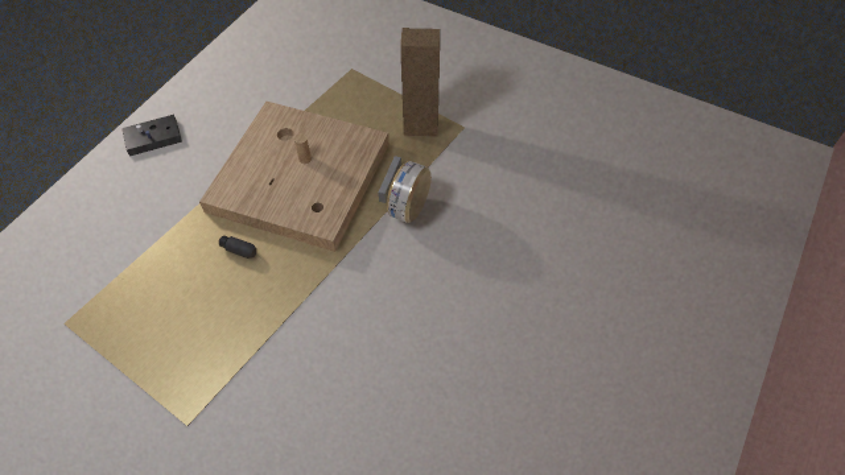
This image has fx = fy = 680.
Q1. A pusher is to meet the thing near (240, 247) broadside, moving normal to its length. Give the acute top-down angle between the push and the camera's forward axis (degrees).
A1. approx. 22°

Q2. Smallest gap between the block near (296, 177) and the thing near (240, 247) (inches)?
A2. approx. 1.2 inches

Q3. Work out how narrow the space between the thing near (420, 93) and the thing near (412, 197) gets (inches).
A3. approx. 4.0 inches

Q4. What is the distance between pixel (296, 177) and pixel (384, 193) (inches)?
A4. approx. 5.3 inches

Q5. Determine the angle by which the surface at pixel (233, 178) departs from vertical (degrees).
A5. approx. 90°

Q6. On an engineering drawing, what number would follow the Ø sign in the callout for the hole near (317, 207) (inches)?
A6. approx. 0.7 inches

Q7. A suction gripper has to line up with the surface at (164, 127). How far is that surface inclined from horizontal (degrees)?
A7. approx. 0°

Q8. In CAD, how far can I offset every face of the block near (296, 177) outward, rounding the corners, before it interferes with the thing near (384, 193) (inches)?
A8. approx. 1.0 inches

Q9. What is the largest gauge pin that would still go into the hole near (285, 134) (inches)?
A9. approx. 1.0 inches

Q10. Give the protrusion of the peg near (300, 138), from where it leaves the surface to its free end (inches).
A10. approx. 1.8 inches

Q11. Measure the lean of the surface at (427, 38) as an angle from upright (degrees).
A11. approx. 89°

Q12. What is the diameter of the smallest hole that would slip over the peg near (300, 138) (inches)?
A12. approx. 0.7 inches

